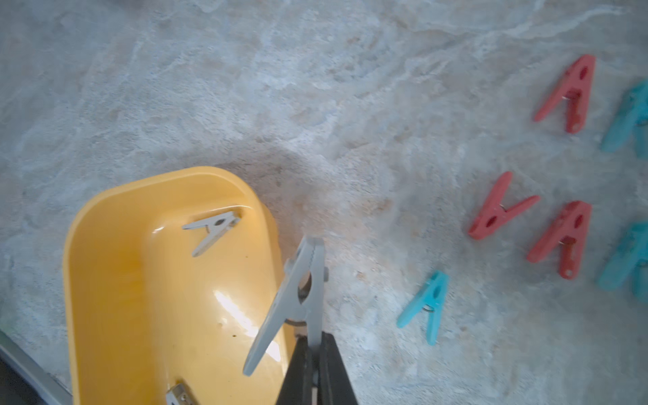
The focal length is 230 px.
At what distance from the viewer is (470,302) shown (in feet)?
0.627

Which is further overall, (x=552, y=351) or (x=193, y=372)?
(x=193, y=372)

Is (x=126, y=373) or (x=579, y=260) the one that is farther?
(x=126, y=373)

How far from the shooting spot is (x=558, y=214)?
0.185 meters

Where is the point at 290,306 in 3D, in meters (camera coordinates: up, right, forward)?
(-0.034, -0.009, 0.090)

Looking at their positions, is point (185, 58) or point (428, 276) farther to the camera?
point (185, 58)

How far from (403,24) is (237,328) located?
30.9 cm

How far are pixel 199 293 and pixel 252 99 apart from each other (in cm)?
18.7

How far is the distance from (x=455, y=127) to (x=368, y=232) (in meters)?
0.116

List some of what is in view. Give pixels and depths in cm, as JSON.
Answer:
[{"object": "grey clothespin", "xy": [298, 291], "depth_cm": 8.9}, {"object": "yellow storage box", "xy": [105, 280], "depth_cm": 19.4}]

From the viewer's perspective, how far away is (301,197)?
0.218 meters

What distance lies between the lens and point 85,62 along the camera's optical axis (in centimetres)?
27.0

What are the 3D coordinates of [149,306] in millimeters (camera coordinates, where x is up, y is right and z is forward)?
(-85, -163, 224)

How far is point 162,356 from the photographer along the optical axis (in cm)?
22.2

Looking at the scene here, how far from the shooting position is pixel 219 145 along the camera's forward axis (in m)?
0.235

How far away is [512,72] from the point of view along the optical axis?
0.643 feet

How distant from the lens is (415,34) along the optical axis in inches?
8.31

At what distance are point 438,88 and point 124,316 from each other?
341mm
